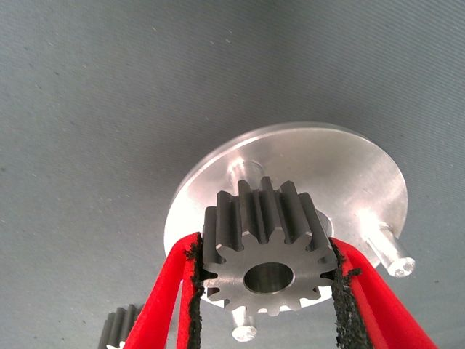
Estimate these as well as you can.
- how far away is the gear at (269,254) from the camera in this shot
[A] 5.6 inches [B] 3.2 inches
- B
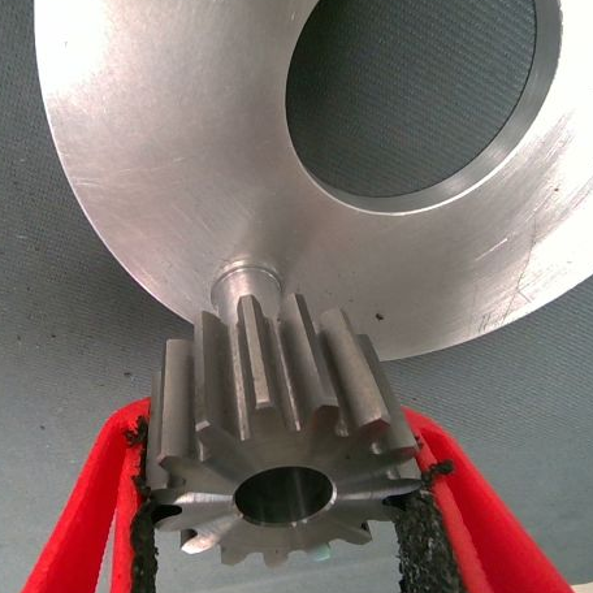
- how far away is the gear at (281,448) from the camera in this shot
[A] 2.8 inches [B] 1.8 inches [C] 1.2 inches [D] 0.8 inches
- A
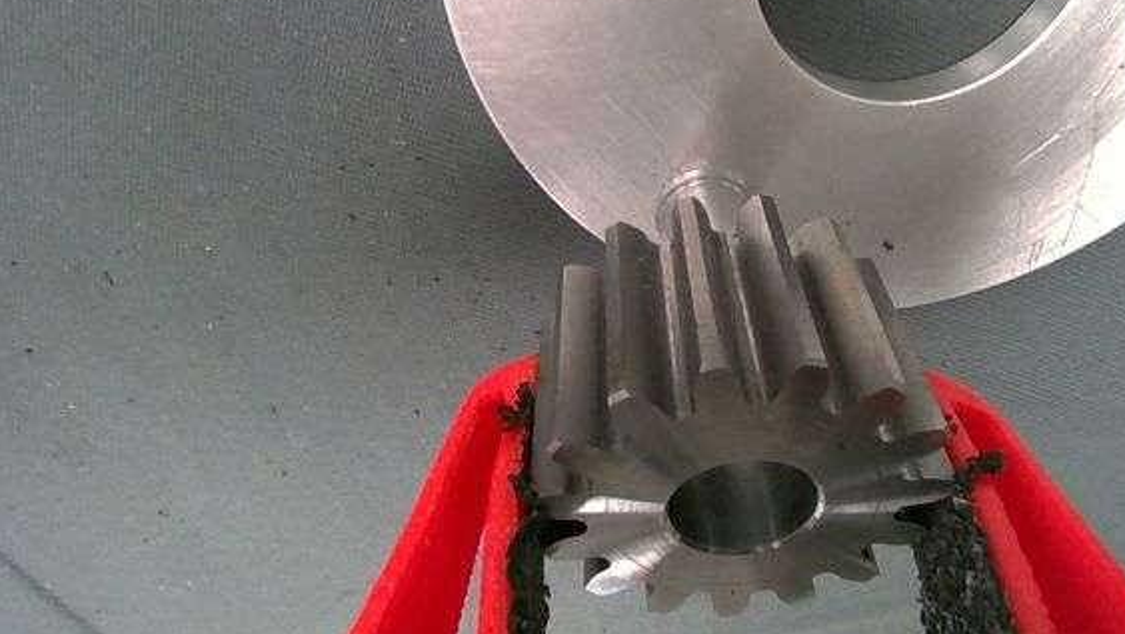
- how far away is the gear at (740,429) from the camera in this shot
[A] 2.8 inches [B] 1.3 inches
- A
